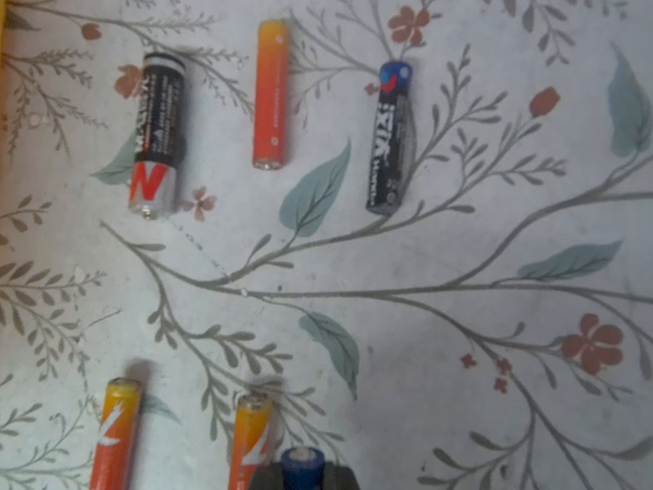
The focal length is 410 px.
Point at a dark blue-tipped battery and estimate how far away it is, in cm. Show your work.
Location: (390, 133)
Edge pixels: (384, 214), (398, 61)
Size in pixels = √((398 - 384)² + (214 - 61)²) = 154 px
Real size ≈ 4.4 cm
Distance from the camera = focal length · real size / size in pixels = 410 · 4.4 / 154 = 11.7 cm
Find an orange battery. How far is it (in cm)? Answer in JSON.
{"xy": [121, 400], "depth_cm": 12.5}
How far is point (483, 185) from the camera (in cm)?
12.6
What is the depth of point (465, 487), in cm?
11.8
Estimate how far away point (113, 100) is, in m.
0.145
